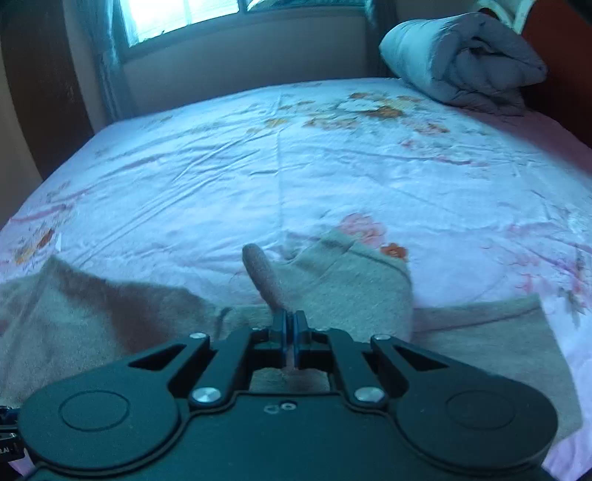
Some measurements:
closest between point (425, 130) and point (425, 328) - Point (425, 328)
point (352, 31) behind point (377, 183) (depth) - 35.1 inches
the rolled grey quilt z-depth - 20.7 inches
